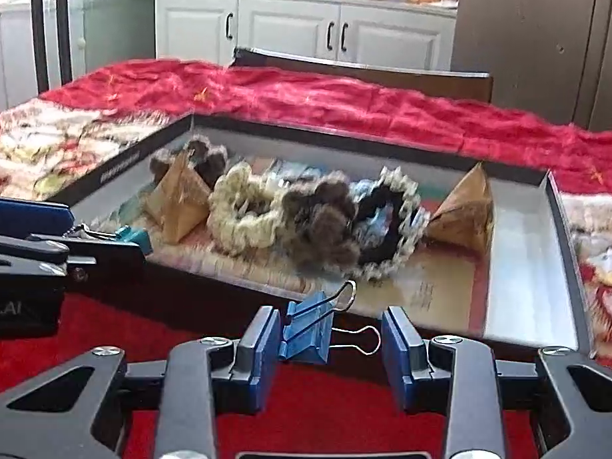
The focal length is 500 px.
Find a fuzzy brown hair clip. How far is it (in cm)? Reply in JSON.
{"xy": [318, 210], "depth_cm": 27.7}
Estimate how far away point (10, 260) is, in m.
0.111
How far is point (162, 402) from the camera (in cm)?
7.0
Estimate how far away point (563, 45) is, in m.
1.260
